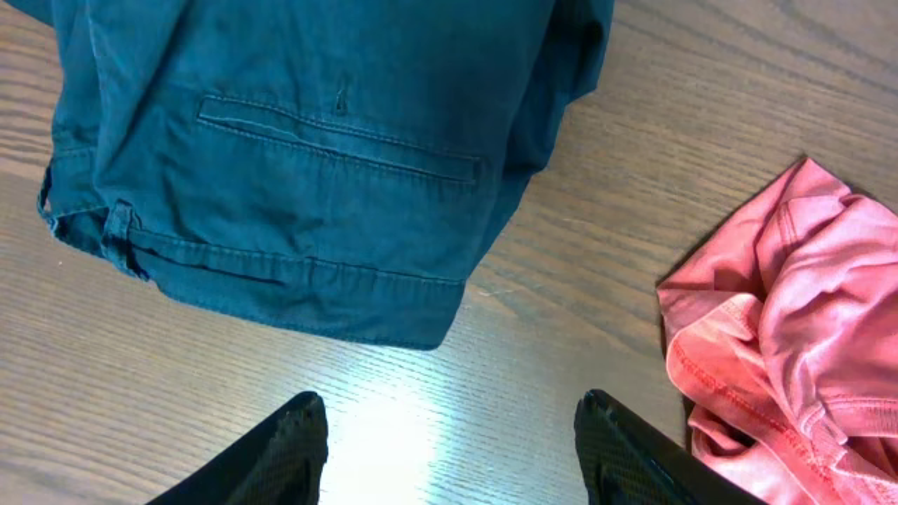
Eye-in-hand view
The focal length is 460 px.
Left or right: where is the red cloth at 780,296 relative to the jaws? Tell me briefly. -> From what I can see, right.
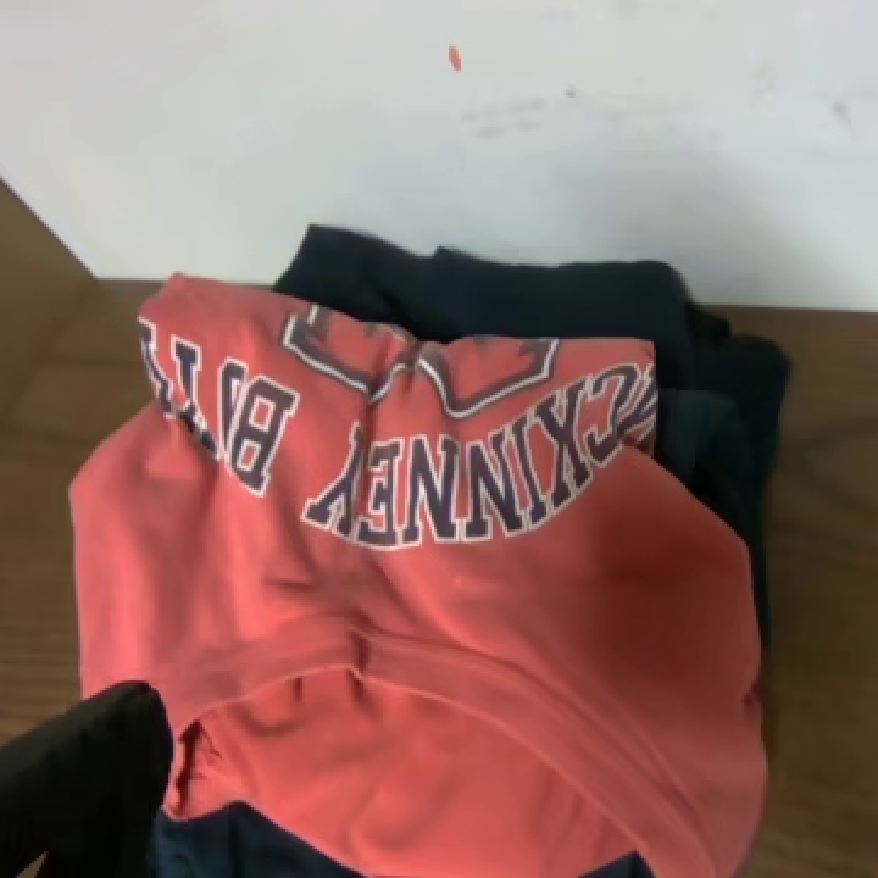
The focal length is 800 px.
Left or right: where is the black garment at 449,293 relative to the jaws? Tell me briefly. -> From what I can see, left.
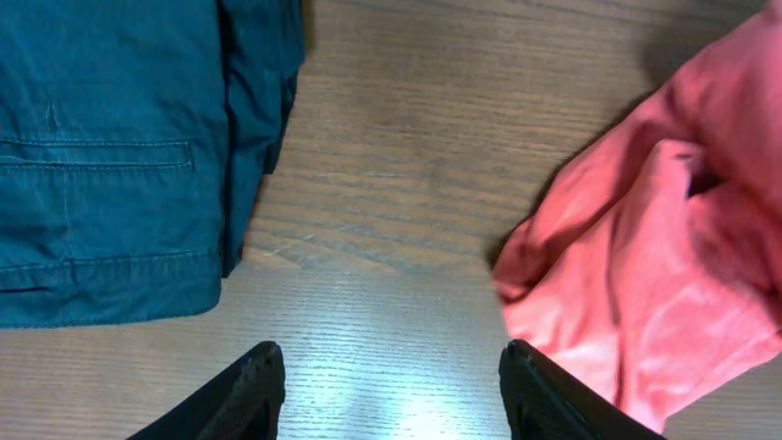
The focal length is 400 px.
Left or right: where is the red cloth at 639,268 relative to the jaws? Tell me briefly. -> From what I can see, right.
